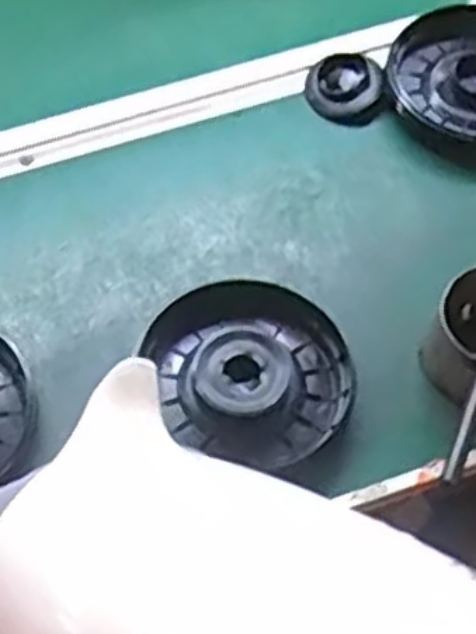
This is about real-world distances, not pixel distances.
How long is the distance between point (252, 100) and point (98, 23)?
0.545 feet

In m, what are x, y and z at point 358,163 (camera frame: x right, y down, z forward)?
(0.089, -0.114, 0.707)

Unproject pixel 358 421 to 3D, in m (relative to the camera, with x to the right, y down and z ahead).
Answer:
(0.078, 0.069, 0.617)

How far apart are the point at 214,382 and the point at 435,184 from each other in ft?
0.792

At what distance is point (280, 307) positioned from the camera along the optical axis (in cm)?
61.4

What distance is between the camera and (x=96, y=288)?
639 mm

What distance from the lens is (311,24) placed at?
2.723 ft

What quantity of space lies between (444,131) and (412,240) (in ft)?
0.318

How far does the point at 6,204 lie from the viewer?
2.173 ft

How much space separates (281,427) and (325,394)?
0.039 m

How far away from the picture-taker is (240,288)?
0.614m

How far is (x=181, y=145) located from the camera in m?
0.698

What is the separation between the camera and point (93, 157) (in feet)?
2.275

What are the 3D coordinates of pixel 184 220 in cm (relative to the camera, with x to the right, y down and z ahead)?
(-3.9, -6.9, 66.4)

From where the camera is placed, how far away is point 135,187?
673 mm

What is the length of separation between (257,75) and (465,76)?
0.158 metres

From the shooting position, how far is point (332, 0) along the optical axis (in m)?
0.831

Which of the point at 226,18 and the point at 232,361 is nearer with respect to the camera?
the point at 232,361

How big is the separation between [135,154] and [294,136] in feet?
0.398
